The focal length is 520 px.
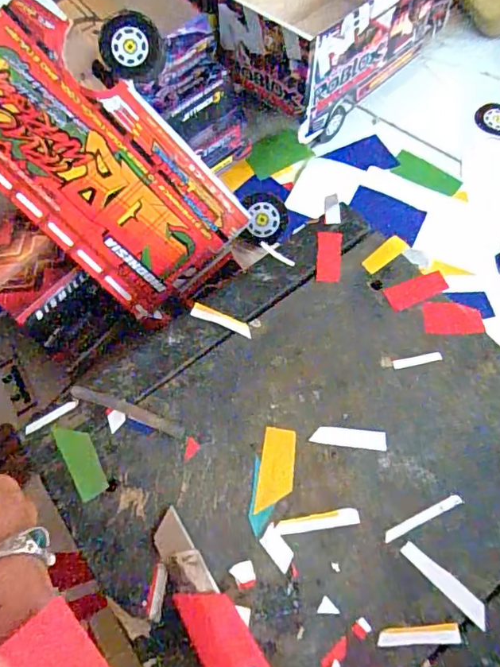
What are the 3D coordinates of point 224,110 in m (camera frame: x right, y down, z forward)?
(-0.028, -0.249, 0.561)

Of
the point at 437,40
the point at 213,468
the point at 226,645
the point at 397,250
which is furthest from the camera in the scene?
the point at 437,40

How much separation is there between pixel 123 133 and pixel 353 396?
274 mm

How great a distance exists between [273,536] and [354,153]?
1.645 ft

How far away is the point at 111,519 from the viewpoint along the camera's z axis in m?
0.312

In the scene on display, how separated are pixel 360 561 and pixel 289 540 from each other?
0.131ft

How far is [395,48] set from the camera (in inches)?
23.62

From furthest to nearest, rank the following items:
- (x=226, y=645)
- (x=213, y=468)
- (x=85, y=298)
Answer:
(x=85, y=298)
(x=213, y=468)
(x=226, y=645)

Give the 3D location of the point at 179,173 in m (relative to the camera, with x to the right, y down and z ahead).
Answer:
(-0.059, -0.134, 0.423)

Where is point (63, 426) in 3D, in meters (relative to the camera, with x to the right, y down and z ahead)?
(-0.118, 0.058, 0.333)

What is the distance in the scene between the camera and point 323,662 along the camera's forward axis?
0.915 feet

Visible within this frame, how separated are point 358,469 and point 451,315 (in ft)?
0.391

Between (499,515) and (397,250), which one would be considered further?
(397,250)

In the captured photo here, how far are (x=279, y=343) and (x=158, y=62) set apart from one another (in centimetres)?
33.0

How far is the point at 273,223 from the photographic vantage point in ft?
1.585

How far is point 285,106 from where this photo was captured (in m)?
0.545

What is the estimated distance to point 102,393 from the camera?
34.0 centimetres

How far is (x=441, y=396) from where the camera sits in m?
0.330

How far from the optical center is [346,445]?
1.059 ft

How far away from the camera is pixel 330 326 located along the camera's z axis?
1.152 ft

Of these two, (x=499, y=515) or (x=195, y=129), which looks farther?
(x=195, y=129)

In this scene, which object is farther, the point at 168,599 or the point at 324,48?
the point at 324,48

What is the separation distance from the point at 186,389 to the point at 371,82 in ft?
1.560
